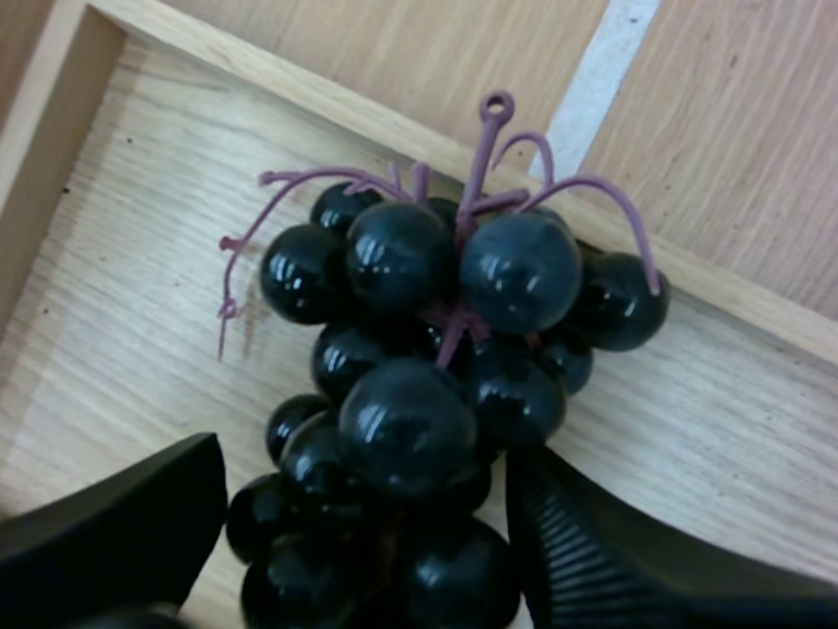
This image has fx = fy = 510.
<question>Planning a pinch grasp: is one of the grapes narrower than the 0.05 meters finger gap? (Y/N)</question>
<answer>Y.</answer>
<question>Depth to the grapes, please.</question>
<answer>0.077 meters.</answer>
